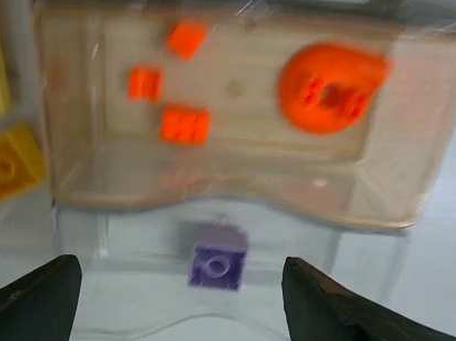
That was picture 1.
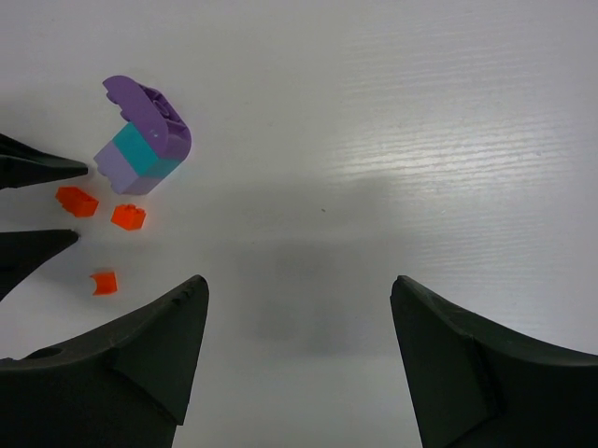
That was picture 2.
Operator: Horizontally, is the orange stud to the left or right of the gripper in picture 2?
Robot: left
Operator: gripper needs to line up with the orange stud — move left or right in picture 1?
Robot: right
